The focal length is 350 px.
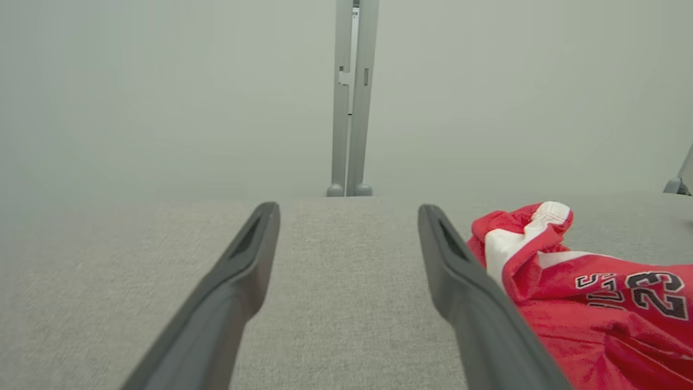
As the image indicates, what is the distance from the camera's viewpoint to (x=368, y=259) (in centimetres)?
33.6

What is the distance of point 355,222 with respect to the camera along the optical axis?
15.85 inches

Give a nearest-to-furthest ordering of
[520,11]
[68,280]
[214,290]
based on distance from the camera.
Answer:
[214,290] → [68,280] → [520,11]

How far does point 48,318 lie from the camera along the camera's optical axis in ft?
0.832

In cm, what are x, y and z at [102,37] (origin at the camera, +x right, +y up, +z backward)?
(-43.9, 28.5, -59.5)

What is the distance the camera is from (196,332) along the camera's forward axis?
0.062 m

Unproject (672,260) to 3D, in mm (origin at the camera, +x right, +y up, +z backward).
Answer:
(352, -71, -368)

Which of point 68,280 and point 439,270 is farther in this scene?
point 68,280

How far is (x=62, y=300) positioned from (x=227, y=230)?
15.5 centimetres

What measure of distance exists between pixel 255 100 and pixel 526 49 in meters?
0.589

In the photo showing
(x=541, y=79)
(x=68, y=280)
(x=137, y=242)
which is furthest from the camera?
(x=541, y=79)

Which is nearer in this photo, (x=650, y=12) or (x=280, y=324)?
(x=280, y=324)

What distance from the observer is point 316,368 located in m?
0.230

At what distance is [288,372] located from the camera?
225 millimetres

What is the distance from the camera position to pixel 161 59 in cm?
63.0

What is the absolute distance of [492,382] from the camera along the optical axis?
0.200ft

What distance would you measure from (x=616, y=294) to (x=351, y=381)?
0.184 m

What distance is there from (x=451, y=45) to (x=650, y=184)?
77.3 cm

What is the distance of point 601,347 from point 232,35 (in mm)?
685

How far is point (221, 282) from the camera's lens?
7.3 cm

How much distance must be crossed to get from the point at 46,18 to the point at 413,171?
77.8 cm

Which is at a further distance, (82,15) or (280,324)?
(82,15)

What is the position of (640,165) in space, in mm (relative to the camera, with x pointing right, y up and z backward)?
(818, 82, -958)
